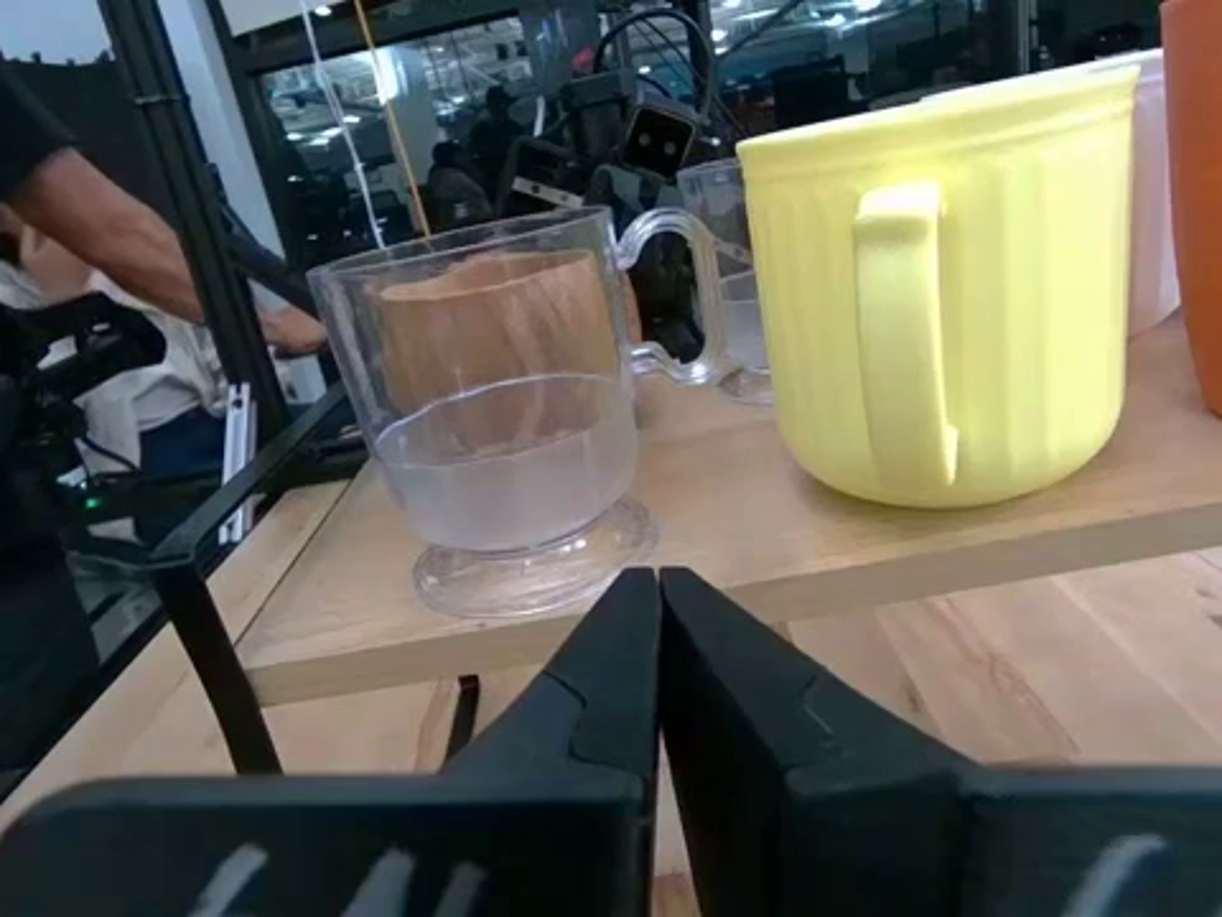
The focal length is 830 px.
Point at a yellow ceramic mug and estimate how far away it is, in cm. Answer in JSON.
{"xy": [968, 177], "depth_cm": 16.0}
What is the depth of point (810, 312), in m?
0.187
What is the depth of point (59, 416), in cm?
81.5
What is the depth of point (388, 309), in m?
0.193
